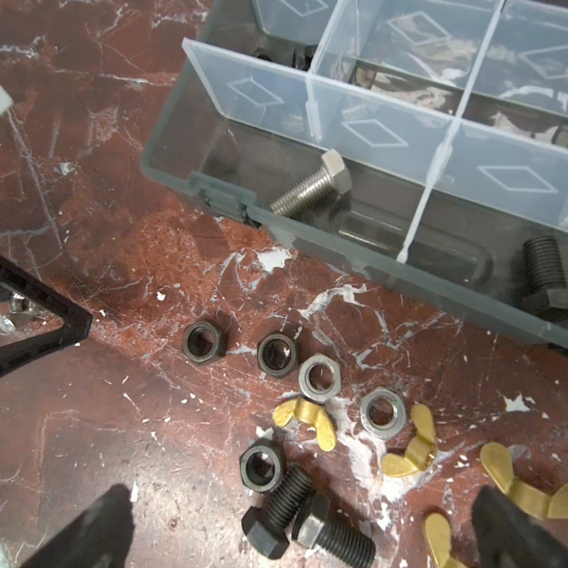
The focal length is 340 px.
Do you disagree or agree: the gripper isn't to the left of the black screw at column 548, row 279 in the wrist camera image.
disagree
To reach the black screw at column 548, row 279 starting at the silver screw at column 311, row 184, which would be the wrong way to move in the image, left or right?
left
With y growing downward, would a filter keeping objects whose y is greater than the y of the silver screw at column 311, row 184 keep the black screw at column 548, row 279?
yes
